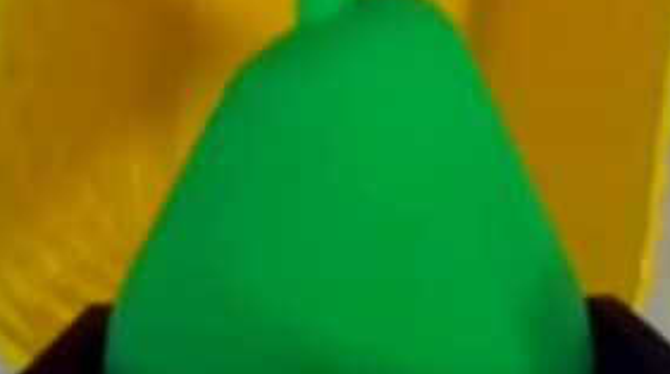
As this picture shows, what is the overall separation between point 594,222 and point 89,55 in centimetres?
16.6

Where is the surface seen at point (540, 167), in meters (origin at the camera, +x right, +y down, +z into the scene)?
(0.067, -0.006, 0.299)

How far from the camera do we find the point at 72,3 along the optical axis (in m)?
0.275

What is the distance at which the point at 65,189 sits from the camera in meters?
0.268

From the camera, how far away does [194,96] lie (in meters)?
0.327

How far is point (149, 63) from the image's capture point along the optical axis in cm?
31.6

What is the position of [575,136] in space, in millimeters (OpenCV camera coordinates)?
(76, -16, 286)

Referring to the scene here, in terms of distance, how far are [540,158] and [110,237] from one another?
5.55 inches

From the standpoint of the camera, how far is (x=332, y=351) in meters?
0.106

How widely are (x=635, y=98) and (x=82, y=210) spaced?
16.9 centimetres

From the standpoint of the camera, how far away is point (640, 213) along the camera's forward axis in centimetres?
25.5

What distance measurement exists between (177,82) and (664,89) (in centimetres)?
16.7

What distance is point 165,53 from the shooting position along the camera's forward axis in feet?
1.052

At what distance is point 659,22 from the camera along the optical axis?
9.87 inches
